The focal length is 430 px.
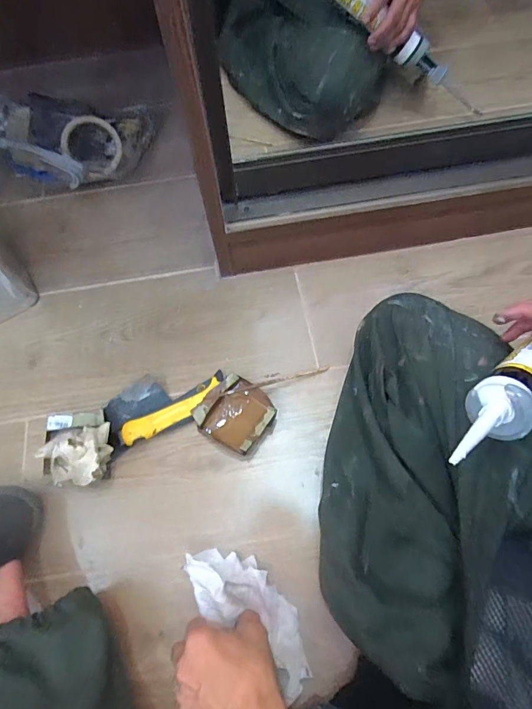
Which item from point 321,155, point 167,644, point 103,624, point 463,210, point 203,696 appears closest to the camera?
point 203,696

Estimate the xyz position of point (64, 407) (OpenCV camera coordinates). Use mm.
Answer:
(-276, 73, 583)

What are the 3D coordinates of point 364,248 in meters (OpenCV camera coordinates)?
(0.154, -0.166, 0.665)

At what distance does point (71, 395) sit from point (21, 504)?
5.79 inches

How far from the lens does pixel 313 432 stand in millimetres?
561

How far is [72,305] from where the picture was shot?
650 mm

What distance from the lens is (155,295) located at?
2.119 ft

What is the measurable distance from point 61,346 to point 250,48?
25.30 inches

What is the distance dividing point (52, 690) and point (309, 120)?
0.824m

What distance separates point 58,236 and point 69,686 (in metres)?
0.636

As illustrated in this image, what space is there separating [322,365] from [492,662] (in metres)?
0.360

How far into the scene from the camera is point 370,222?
60.6 cm

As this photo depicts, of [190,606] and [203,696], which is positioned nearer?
[203,696]

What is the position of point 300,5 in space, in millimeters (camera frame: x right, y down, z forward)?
(59, -597, 727)

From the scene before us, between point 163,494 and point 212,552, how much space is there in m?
0.094

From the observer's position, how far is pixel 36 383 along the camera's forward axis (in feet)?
1.961

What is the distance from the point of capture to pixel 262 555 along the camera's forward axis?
0.500 metres

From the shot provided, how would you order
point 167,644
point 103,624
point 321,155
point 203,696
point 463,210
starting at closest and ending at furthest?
1. point 203,696
2. point 103,624
3. point 167,644
4. point 321,155
5. point 463,210

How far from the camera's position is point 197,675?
0.355 meters

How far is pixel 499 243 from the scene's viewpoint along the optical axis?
684 mm

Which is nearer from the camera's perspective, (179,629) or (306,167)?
(179,629)

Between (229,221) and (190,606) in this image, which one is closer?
(190,606)

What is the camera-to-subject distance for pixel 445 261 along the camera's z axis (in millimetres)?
670
